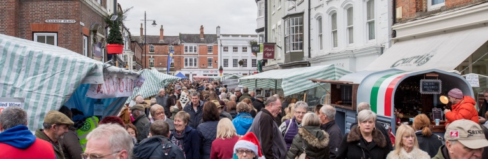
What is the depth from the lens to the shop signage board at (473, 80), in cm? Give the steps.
Edge pixels: (465, 79), (478, 79)
Real span across the line of sight ≈ 29.0 cm
Span in the image = 478 - 465 = 13 px
Focal length ≈ 430 px
Distance from the camera = focal length · real span / span in the image = 430 · 29.0 / 13 = 959.2 cm
